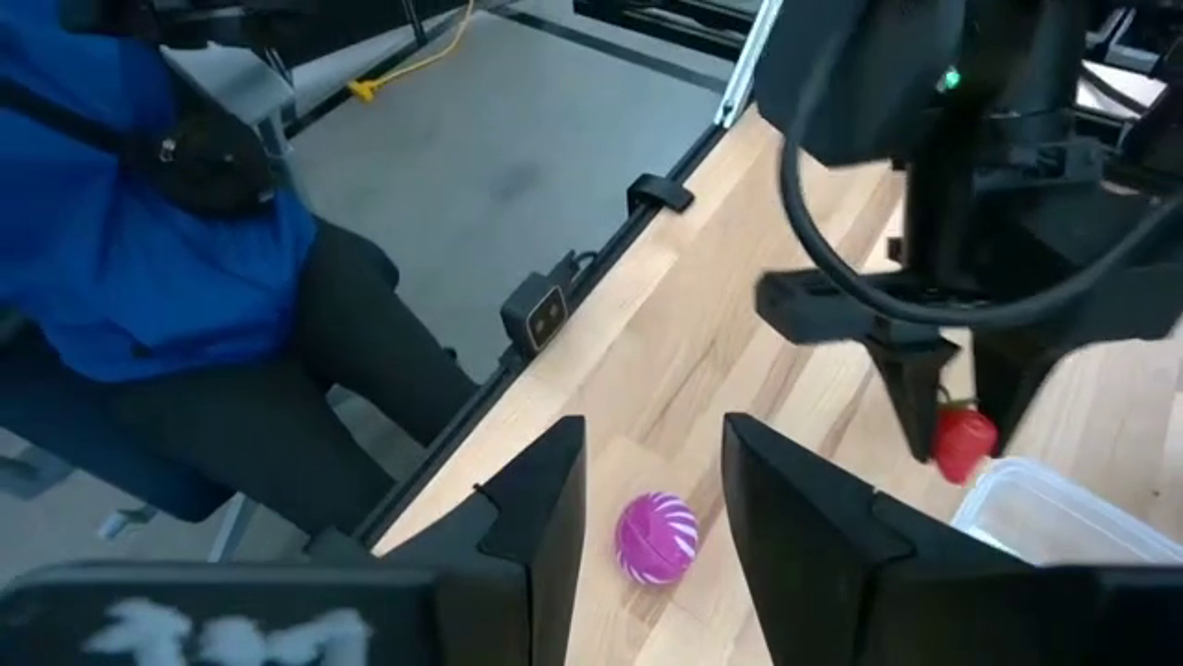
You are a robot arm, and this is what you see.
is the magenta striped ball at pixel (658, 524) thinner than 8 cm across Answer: Yes
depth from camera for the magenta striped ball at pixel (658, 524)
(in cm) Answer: 36.2 cm
